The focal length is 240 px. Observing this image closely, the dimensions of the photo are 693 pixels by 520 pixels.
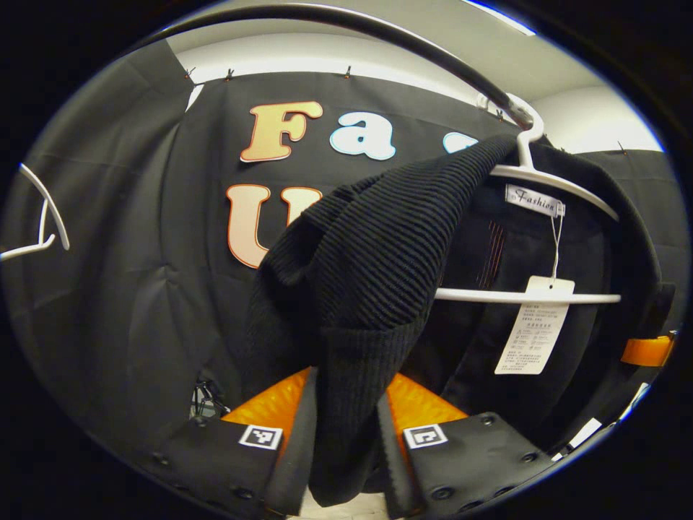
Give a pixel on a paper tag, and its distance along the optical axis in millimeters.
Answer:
(533, 325), 117 millimeters

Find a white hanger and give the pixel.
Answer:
[533, 173]

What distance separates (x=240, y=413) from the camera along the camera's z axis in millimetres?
64

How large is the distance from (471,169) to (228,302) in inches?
32.68

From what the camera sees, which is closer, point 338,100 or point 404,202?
point 404,202

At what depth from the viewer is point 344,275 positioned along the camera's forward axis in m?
0.10

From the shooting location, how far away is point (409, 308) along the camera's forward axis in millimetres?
85

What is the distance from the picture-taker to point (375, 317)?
0.282 feet

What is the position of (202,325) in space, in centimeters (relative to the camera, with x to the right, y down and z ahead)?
(-53.8, 27.6, 71.0)

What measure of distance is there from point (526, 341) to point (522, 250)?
0.07 metres

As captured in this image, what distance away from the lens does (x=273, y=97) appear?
2.160ft

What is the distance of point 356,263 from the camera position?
0.312 ft

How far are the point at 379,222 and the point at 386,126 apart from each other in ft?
2.68

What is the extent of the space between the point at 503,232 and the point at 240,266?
2.424 ft

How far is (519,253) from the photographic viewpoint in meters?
0.13

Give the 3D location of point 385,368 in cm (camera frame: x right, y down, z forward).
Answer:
(1.6, 5.1, 8.5)

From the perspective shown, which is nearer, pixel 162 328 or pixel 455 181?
pixel 455 181

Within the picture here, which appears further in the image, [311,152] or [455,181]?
[311,152]

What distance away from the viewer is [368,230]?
97 mm
